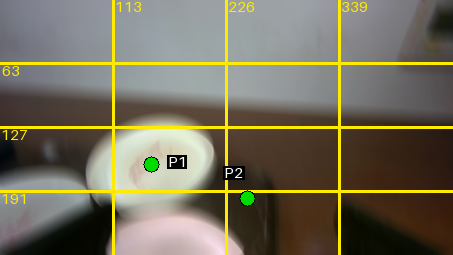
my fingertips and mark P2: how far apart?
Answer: 24.4 centimetres, roughly.
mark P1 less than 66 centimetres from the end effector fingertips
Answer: Yes.
